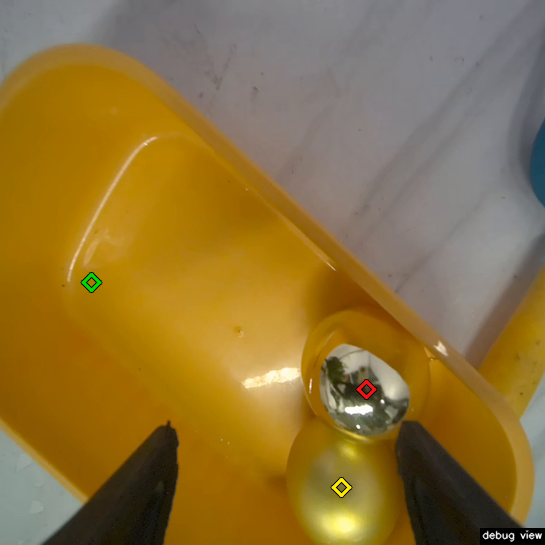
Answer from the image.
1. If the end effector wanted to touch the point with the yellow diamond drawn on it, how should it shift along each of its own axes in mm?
Should be 23 millimeters right, 48 millimeters down and 15 millimeters forward.
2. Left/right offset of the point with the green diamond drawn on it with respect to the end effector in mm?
It's 123 millimeters left.
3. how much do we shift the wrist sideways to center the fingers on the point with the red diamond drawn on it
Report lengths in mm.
It's 33 millimeters right.
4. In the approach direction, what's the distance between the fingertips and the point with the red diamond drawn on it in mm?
Estimated 29 millimeters.
